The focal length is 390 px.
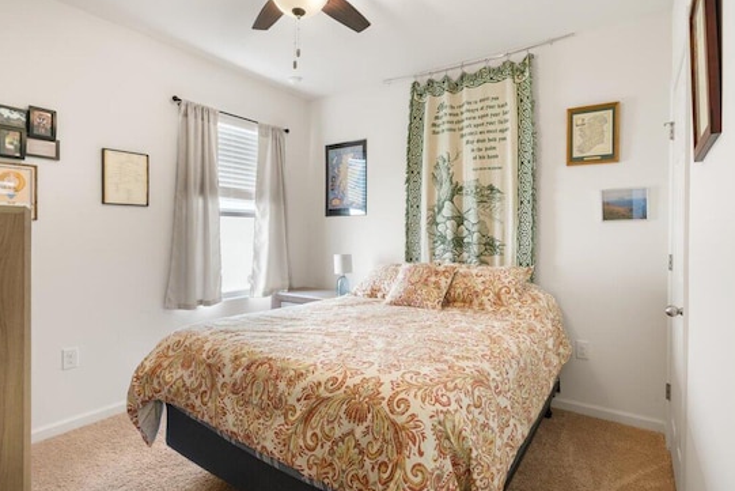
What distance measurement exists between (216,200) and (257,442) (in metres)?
2.24

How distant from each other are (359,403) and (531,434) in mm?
1338

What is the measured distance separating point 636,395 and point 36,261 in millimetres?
3792

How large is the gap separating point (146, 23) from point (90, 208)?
130 centimetres

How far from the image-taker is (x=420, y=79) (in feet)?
11.0

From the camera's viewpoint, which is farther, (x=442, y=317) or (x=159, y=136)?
(x=159, y=136)

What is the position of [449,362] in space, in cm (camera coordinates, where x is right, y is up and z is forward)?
(30, -43, 145)

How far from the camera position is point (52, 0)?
95.1 inches

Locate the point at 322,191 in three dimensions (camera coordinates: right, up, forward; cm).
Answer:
(-46, 56, 405)

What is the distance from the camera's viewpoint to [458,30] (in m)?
2.65

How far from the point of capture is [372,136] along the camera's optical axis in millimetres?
3666

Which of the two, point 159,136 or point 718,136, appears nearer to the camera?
point 718,136

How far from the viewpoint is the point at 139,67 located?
9.27 ft

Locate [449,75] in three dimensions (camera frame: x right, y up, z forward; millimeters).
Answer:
(681, 1410, 3221)

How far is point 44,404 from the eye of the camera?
242cm

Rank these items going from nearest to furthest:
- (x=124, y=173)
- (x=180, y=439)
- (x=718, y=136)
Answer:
(x=718, y=136)
(x=180, y=439)
(x=124, y=173)

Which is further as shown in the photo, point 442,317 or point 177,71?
point 177,71

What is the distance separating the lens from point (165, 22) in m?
2.65

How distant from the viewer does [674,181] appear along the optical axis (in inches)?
82.4

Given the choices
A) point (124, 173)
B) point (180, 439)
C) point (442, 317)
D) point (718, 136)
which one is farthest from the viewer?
point (124, 173)

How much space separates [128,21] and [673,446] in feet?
13.4

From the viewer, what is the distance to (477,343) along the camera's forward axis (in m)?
1.72

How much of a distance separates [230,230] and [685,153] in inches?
127
